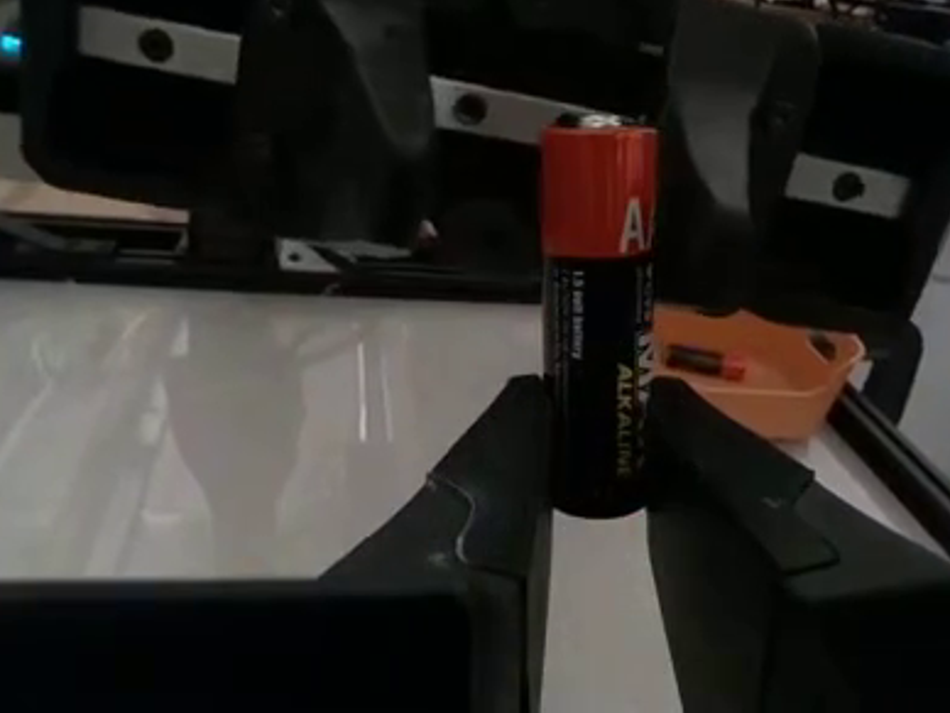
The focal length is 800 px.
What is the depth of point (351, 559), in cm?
6.1
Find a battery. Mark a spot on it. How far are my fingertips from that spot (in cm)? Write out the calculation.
Where the fingertips would meet: pixel (590, 412), depth ≈ 10.9 cm
Battery: pixel (596, 297), depth ≈ 9.5 cm
Ahead = object depth − fingertip depth = 9.5 − 10.9 = -1.4 cm
Right of the fingertips ≈ -0.1 cm
Down from the fingertips ≈ -1.6 cm
Distance = √(ahead² + right² + down²) = √((-1.4)² + (-0.1)² + (-1.6)²) = 2.1 cm
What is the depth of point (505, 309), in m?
0.55
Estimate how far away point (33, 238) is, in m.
0.49
